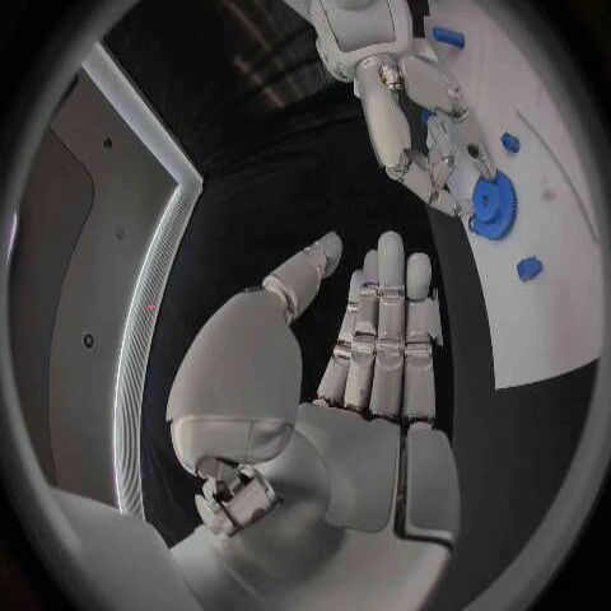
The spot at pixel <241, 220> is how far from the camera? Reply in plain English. Depth: 39.8 inches.
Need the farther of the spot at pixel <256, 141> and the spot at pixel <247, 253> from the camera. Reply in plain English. I think the spot at pixel <256, 141>.
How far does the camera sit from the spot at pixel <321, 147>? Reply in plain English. It's 38.9 inches away.
